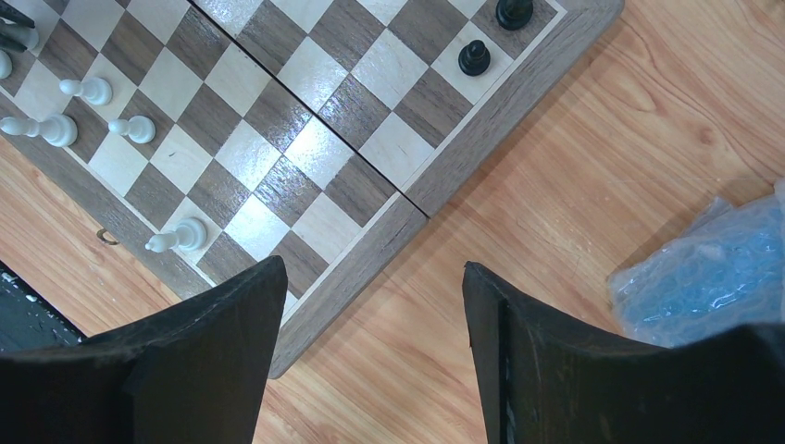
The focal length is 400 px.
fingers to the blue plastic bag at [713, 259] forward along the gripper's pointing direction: 25 mm.
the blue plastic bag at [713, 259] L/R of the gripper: Right.
